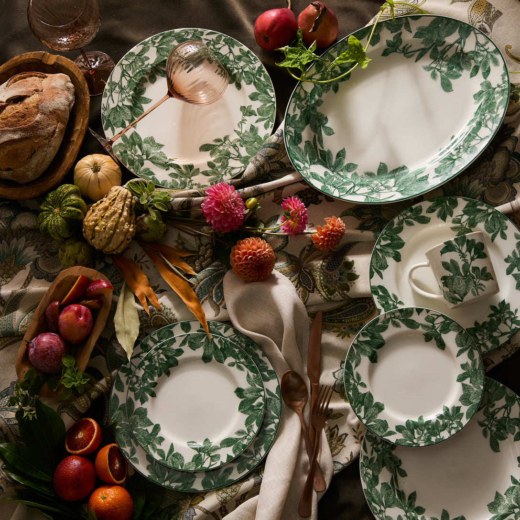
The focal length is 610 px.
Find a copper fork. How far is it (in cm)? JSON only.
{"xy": [318, 427], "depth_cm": 89.4}
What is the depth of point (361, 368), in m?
0.883
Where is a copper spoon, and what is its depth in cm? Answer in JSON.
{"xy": [297, 405], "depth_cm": 89.6}
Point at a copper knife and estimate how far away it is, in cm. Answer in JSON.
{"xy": [315, 362], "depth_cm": 91.1}
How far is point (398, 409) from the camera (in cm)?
87.8
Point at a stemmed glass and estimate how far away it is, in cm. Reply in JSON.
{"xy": [184, 82], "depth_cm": 89.4}
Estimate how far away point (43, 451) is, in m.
0.847
